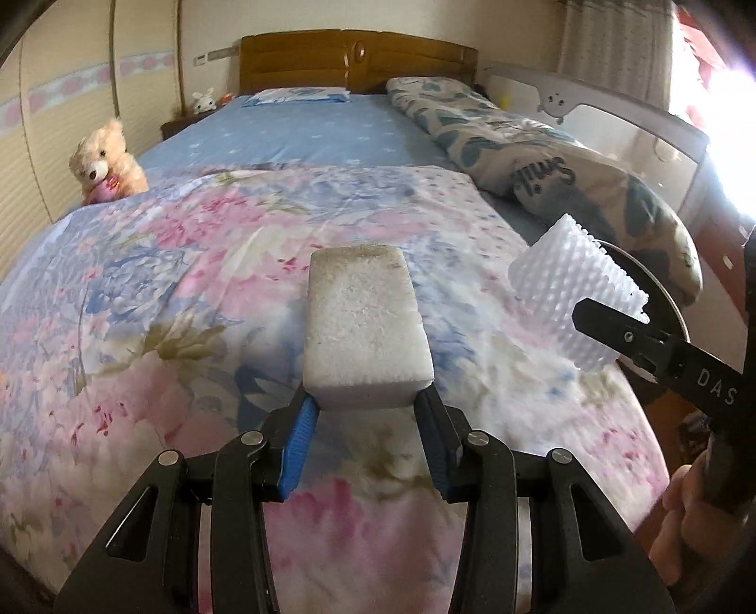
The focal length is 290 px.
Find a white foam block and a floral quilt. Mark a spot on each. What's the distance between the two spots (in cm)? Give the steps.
White foam block: pixel (366, 342), depth ~ 11.0 cm
Floral quilt: pixel (153, 320), depth ~ 18.3 cm
Gap across the image ~ 16.3 cm
Depth gap = 18.3 - 11.0 = 7.3 cm
Total distance = sqrt(gap across the image**2 + depth gap**2) = sqrt(16.3**2 + 7.3**2) = 17.9 cm
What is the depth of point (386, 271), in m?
0.135
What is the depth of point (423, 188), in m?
0.361
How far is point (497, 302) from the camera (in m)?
0.218
